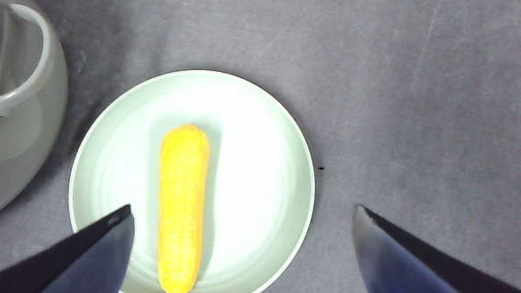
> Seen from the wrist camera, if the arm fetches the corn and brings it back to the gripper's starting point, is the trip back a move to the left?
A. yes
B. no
B
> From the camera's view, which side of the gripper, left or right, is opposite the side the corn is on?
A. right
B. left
A
